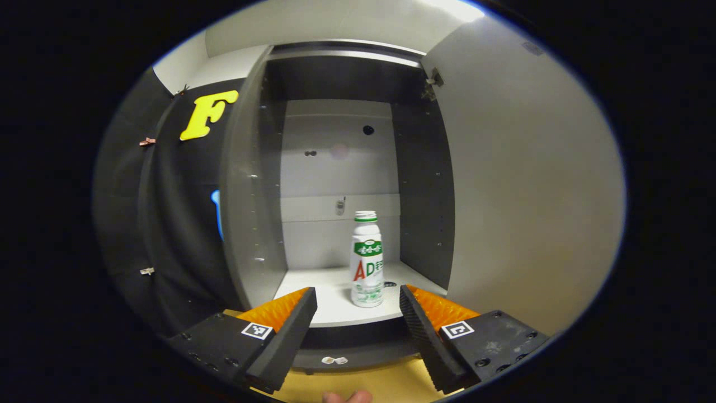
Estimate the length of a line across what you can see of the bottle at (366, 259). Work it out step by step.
Real size ≈ 5.8 cm
Endpoints: (349, 259), (383, 259)
Apparent size = 383 - 349 = 34 px
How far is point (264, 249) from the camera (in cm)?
31.4
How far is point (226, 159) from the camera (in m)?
0.184
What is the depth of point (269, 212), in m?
0.372
